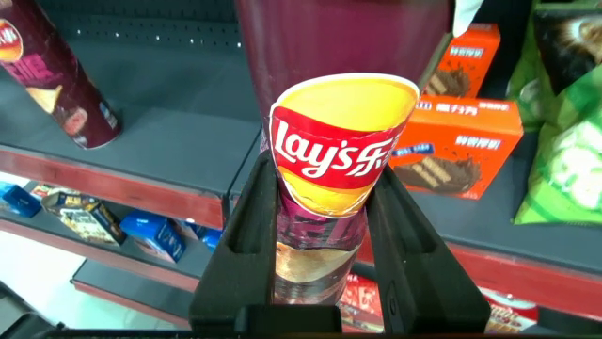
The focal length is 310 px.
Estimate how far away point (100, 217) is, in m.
0.70
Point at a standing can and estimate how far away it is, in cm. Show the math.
Location: (61, 75)
Endpoints: (28, 90), (75, 56)
Size in the image = sqrt((75 - 28)^2 + (90 - 56)^2) = 58 px
Real size ≈ 6.3 cm
Distance from the camera = focal length * real size / size in the image = 310 * 6.3 / 58 = 33.7 cm
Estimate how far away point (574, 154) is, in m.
0.29
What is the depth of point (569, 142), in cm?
29.2
